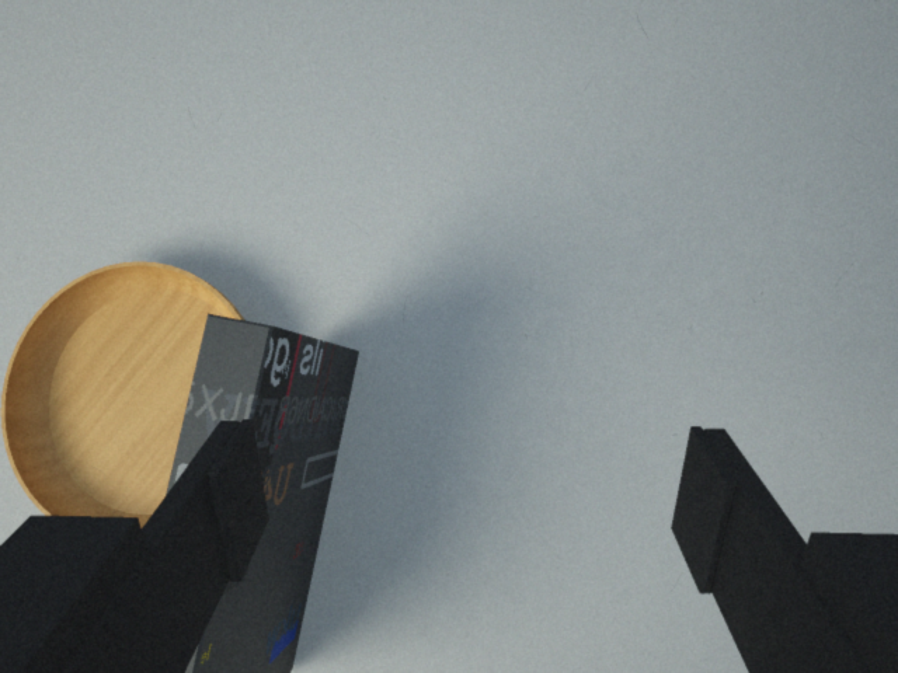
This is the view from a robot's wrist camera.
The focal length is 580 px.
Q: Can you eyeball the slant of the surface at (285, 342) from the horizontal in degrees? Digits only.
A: 90
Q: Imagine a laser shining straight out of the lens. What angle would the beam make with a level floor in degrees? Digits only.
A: 80
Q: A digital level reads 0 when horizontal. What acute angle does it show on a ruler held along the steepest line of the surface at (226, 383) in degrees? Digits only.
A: 0
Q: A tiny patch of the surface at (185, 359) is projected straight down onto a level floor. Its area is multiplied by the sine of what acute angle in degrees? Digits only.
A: 90
